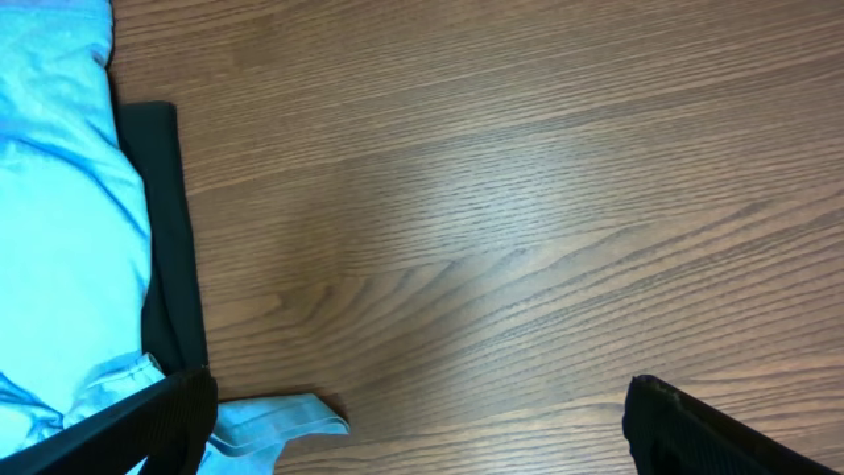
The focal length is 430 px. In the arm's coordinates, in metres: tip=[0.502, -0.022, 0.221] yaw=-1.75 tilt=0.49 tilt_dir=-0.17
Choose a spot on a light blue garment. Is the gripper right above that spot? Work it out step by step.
Light blue garment: pixel (74, 223)
Going straight down, the gripper lands at: (421, 293)
Gap right in the picture ≈ -0.248 m
Gap up in the picture ≈ 0.046 m
Picture right, in the arm's axes = (cos(yaw), sin(yaw)) = (cos(-1.75), sin(-1.75)) = (-0.178, -0.984)
Picture up, in the arm's axes = (-sin(yaw), cos(yaw)) = (0.984, -0.178)
Move = gap right × picture right + gap up × picture up = -0.248 × (-0.178, -0.984) + 0.046 × (0.984, -0.178) = (0.089, 0.236) m
Goal = tip + move = (0.502, -0.022) + (0.089, 0.236) = (0.591, 0.214) m
Distance to move = √(0.089² + 0.236²) = 0.252 m
Lined up (within 0.02 m)? 0.252 ≥ 0.02, so no
